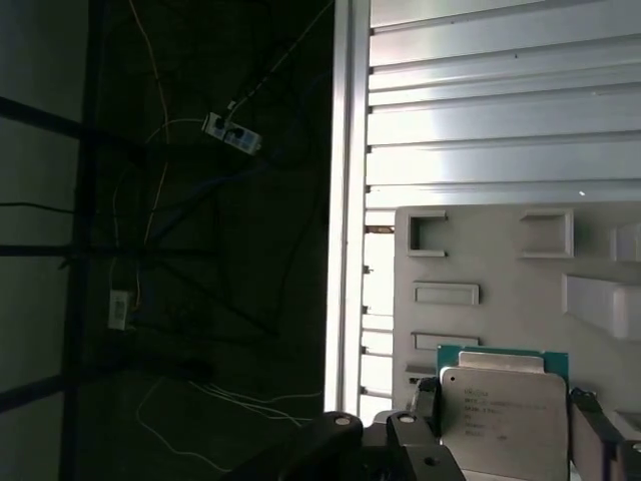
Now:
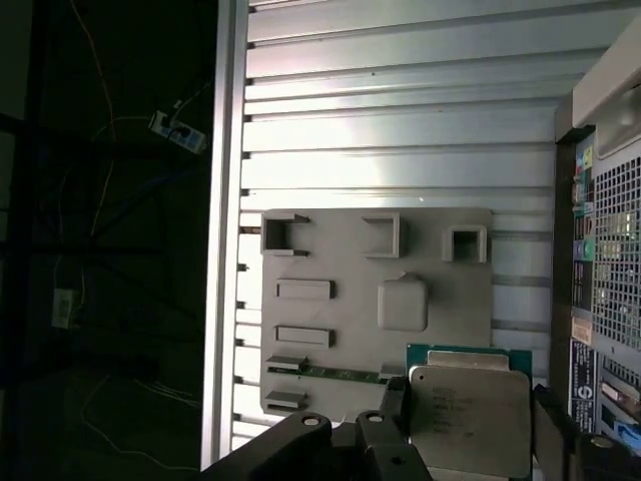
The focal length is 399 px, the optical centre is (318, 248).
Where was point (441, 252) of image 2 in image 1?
[610, 251]
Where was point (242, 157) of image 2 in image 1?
[366, 151]
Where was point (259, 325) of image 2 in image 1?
[391, 332]
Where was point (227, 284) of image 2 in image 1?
[350, 287]
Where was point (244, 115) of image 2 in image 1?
[368, 106]
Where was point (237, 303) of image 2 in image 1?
[363, 307]
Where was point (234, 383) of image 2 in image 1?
[360, 394]
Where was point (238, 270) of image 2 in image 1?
[364, 272]
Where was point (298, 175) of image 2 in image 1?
[431, 170]
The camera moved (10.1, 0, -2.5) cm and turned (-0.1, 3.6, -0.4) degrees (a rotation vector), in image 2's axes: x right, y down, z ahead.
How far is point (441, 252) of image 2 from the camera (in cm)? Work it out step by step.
Match in image 1: (610, 251)
Lens distortion: small
Without the rotation = (610, 251) rotated by (0.1, -3.6, 0.4) degrees = (573, 252)
Parallax in x = 573 - 441 = 132 px
Pixels from centre = 573 - 318 = 255 px
Depth = (focal length * move right - pixels from centre * move ahead) / parallax = (399 * 10.1 - 255 * (-2.5)) / 132 = (4029.9 - (-637.5)) / 132 = 4667.4 / 132 = 35.4 cm
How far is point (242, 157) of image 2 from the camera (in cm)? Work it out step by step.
Match in image 1: (366, 151)
Lens distortion: small
Without the rotation = (366, 151) rotated by (0.1, -3.6, 0.4) degrees = (341, 151)
Parallax in x = 341 - 242 = 99 px
Pixels from centre = 341 - 318 = 23 px
Depth = (focal length * move right - pixels from centre * move ahead) / parallax = (399 * 10.1 - 23 * (-2.5)) / 99 = (4029.9 - (-57.5)) / 99 = 4087.4 / 99 = 41.3 cm
